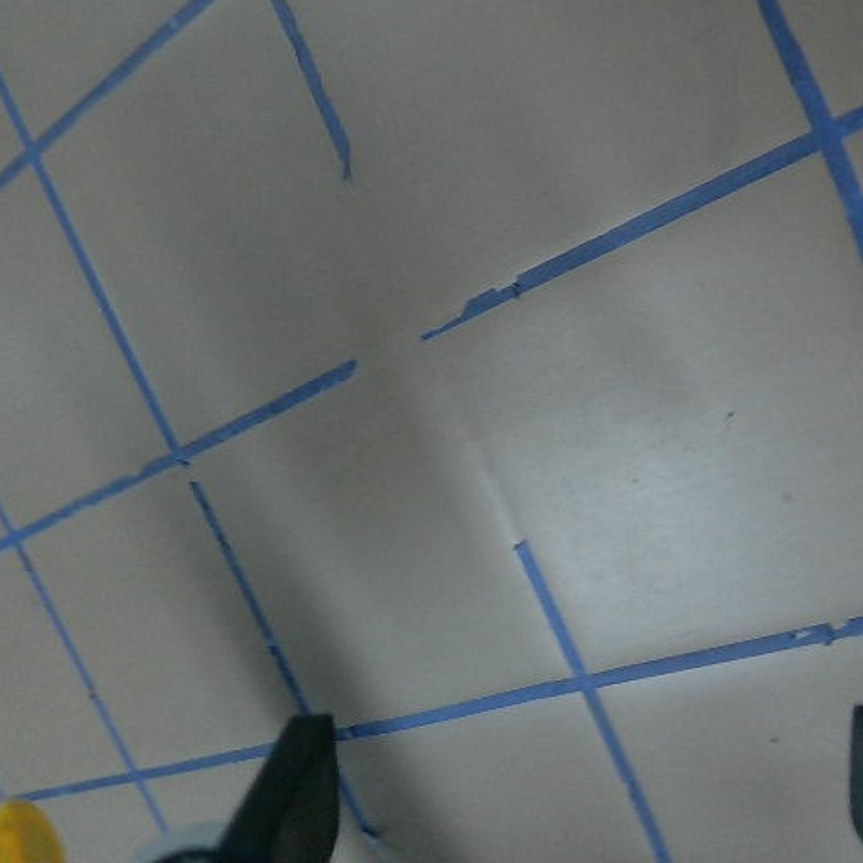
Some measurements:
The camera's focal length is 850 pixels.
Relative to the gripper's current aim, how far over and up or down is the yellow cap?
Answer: 19 centimetres left and 10 centimetres down
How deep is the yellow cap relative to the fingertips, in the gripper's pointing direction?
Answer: 13 centimetres
